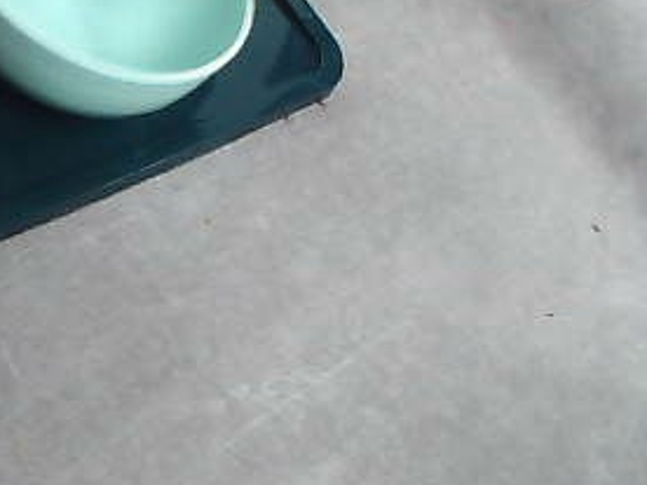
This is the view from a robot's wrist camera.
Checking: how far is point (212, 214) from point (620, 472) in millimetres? 221mm
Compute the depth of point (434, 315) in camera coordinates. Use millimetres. 484mm
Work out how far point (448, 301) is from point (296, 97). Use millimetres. 118mm
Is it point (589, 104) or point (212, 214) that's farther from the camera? Point (589, 104)
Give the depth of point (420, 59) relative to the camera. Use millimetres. 573mm
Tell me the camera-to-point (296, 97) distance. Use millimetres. 503mm
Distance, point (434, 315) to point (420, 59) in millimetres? 156mm
